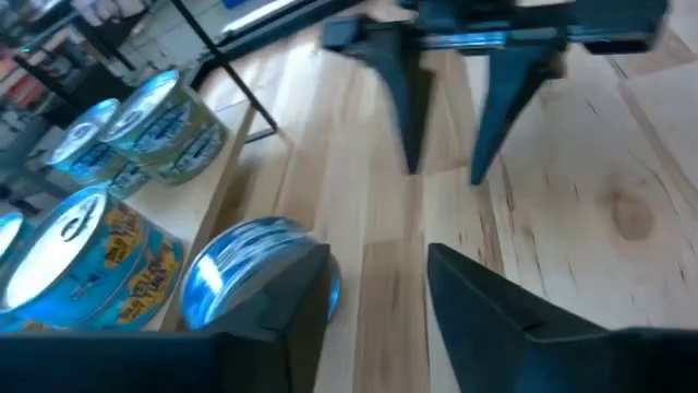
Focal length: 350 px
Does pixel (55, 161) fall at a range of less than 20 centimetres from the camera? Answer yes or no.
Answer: No
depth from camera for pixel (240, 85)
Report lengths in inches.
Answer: That's 13.6 inches.
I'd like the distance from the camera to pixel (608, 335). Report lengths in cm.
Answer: Approximately 4.2 centimetres.
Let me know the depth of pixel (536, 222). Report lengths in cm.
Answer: I'd estimate 20.1 centimetres.
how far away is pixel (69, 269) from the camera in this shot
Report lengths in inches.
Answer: Somewhere near 7.5 inches.
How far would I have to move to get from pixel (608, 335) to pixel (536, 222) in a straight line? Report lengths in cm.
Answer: The distance is about 17.5 centimetres.
